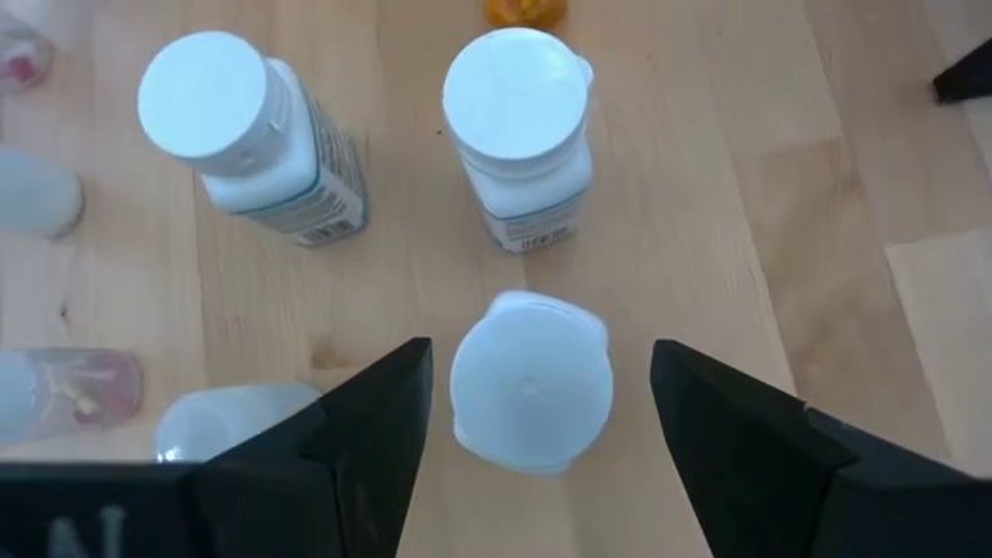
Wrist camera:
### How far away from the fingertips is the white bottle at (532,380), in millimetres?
8

